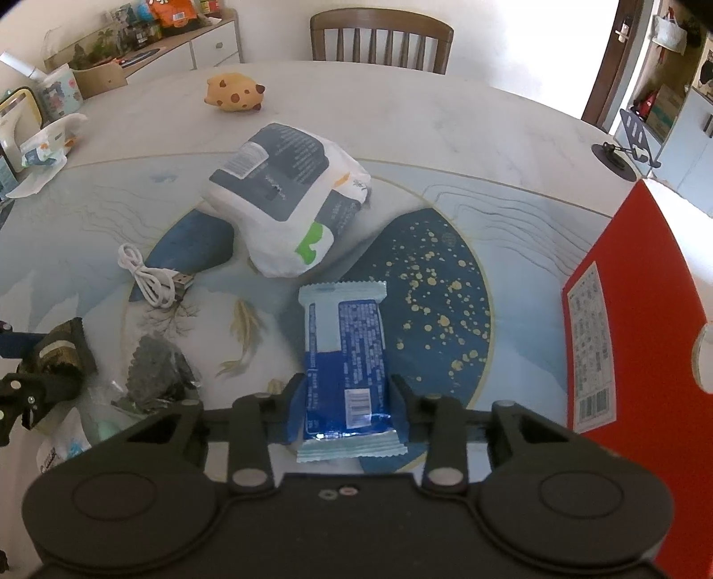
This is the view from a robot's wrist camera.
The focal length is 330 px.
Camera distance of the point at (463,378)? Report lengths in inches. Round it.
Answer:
Approximately 7 inches.
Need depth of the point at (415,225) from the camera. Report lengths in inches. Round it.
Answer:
Approximately 9 inches.
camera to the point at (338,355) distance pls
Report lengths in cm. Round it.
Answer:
Approximately 15 centimetres.
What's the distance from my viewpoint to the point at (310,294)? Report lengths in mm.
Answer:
Approximately 178 millimetres.
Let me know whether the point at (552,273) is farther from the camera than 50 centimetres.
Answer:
No.
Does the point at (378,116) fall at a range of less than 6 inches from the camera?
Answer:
No.
